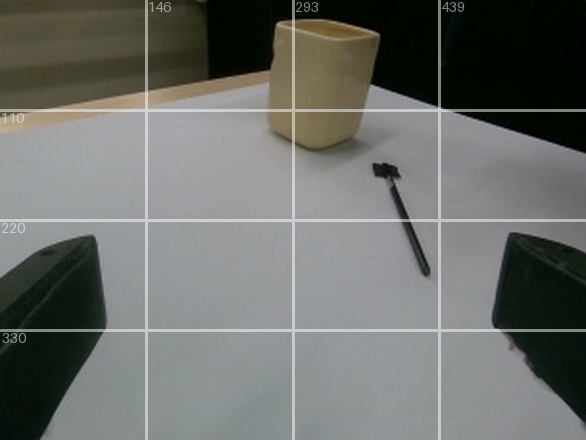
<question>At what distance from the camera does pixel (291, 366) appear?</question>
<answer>21.2 centimeters.</answer>
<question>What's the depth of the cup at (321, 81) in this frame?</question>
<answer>38.6 centimeters.</answer>
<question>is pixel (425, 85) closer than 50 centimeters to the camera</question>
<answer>Nope.</answer>
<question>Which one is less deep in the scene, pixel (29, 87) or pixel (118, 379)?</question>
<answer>Pixel (118, 379).</answer>
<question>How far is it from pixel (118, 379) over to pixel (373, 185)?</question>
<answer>27.4 centimeters.</answer>
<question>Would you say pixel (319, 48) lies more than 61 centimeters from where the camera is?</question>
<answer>Nope.</answer>
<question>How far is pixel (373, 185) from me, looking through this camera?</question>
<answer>38.8 centimeters.</answer>
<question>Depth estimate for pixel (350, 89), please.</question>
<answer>40.5 centimeters.</answer>
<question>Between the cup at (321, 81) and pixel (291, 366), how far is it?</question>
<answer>26.8 centimeters.</answer>
